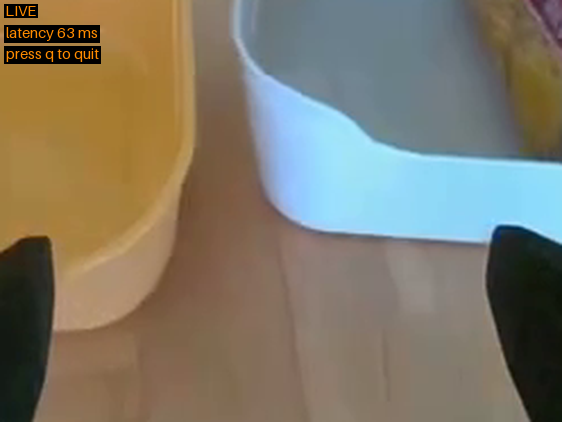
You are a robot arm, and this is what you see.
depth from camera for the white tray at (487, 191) 0.203 metres
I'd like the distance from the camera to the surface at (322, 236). 0.246 metres
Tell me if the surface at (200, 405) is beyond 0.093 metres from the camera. yes
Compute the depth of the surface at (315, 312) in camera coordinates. 0.235 metres
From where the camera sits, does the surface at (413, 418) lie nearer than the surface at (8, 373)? no
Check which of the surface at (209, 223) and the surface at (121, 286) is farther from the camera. the surface at (209, 223)
